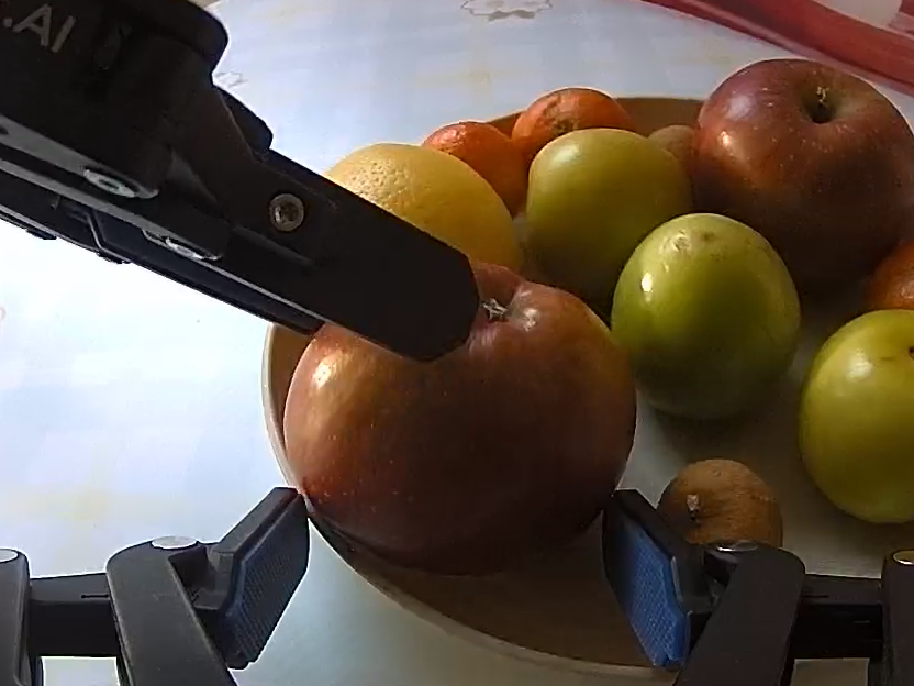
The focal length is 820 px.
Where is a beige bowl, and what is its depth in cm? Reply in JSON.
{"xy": [552, 609], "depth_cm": 13.7}
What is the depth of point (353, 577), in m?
0.179
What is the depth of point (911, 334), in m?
0.149
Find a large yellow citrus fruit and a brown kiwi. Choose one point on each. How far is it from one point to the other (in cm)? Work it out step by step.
Large yellow citrus fruit: at (436, 192), depth: about 19.1 cm
Brown kiwi: at (716, 499), depth: about 13.9 cm
Offset in the image plane: about 8.0 cm
Depth offset = 19.1 - 13.9 = 5.2 cm
Total distance = sqrt(offset in the image plane^2 + depth offset^2) = sqrt(8.0^2 + 5.2^2) = 9.5 cm
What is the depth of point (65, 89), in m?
0.067
